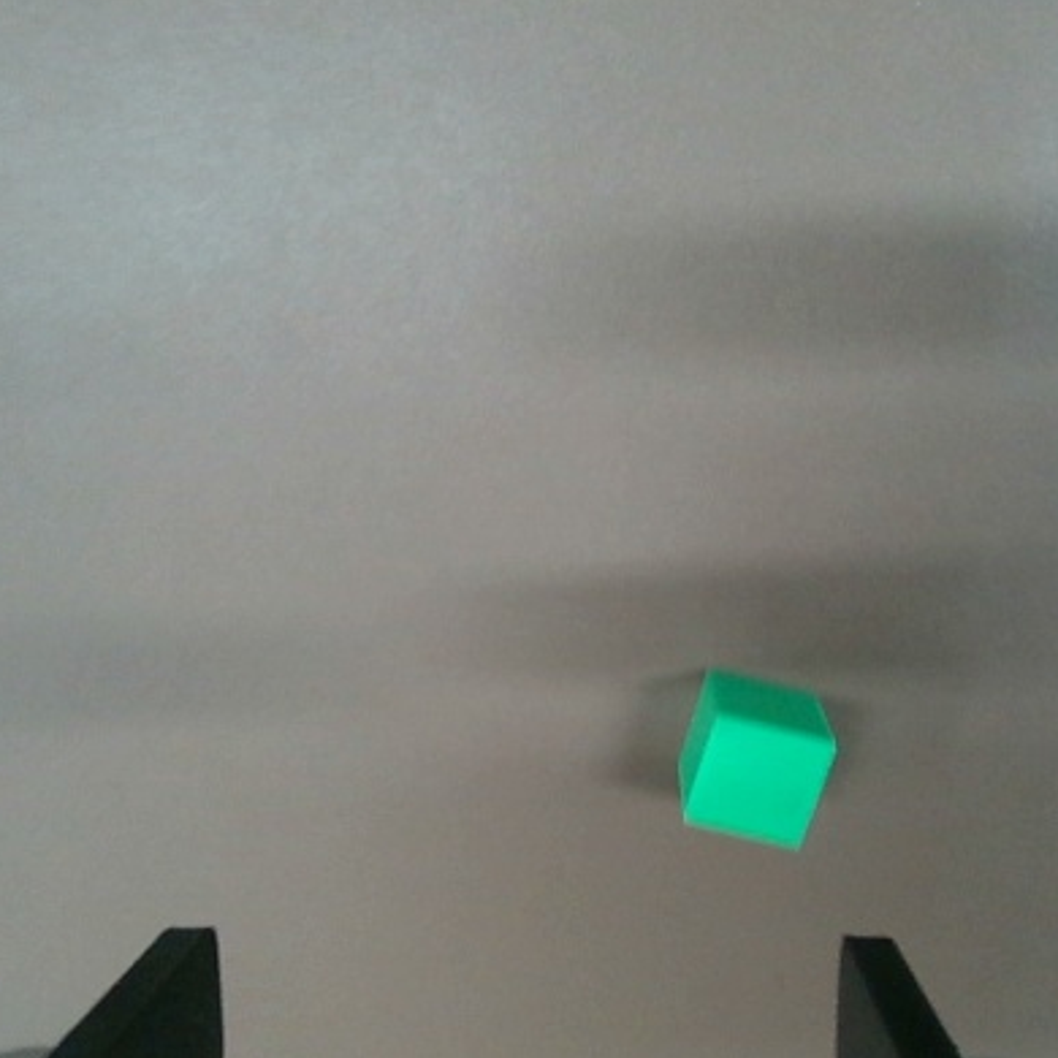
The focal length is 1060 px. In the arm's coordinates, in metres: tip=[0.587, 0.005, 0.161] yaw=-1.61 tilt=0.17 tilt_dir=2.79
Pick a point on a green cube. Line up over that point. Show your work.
Green cube: pixel (760, 741)
Going straight down, the gripper lands at: (590, 678)
Gap right in the image ≈ 0.048 m
Gap up in the image ≈ -0.007 m
Image right, in the arm's axes = (cos(yaw), sin(yaw)) = (cos(-1.61), sin(-1.61)) = (-0.039, -0.999)
Image up, in the arm's axes = (-sin(yaw), cos(yaw)) = (0.999, -0.039)
Move = gap right · image right + gap up · image up = 0.048 · (-0.039, -0.999) + (-0.007) · (0.999, -0.039) = (-0.009, -0.048) m
New position = tip + move = (0.587, 0.005) + (-0.009, -0.048) = (0.578, -0.043) m
Length of the move = √((-0.009)² + (-0.048)²) = 0.049 m
Lined up before moving (within 0.02 m)? 0.049 ≥ 0.02, so no
